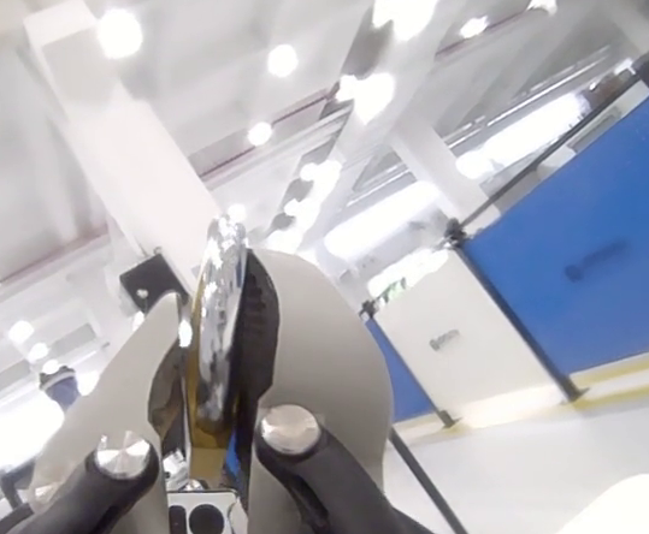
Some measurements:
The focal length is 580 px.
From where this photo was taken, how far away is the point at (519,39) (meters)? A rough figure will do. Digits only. 6.64
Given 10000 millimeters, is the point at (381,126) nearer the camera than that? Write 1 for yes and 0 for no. 1
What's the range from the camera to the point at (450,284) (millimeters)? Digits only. 3742
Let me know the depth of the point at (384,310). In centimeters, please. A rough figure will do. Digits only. 446
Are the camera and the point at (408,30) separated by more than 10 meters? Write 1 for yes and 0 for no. 0
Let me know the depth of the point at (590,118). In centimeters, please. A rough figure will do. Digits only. 255
